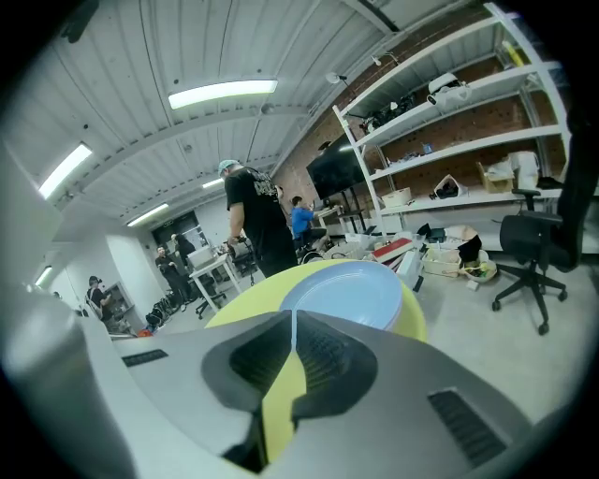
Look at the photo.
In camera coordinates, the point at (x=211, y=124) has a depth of 5ft.
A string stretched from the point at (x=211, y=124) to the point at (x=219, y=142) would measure 3ft.
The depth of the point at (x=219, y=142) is 7ft.
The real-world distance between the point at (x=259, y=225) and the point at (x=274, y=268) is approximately 1ft.
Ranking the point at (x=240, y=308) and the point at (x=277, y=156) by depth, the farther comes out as the point at (x=277, y=156).
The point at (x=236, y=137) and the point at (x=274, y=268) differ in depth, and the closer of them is the point at (x=274, y=268).
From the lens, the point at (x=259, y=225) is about 3ft away.
